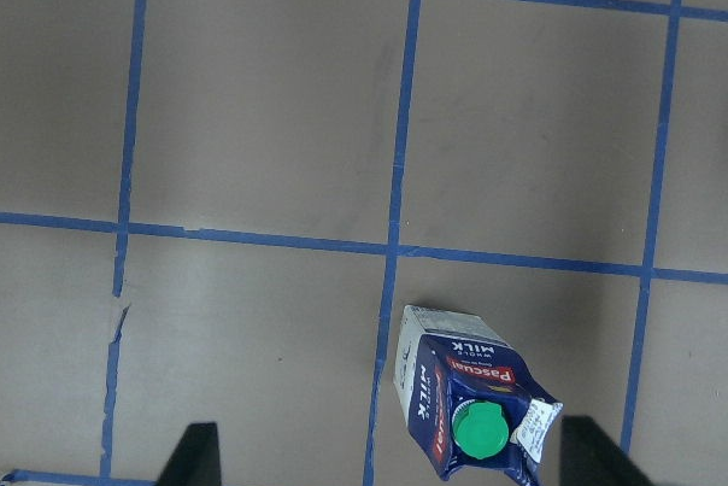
> What's the sideways correction so the jaws line up with the green cap?
(1) 0.066 m left
(2) 0.066 m right
2
> Robot, how far forward along the gripper's axis is the green cap from your fingertips?
(1) 0.159 m
(2) 0.313 m
1
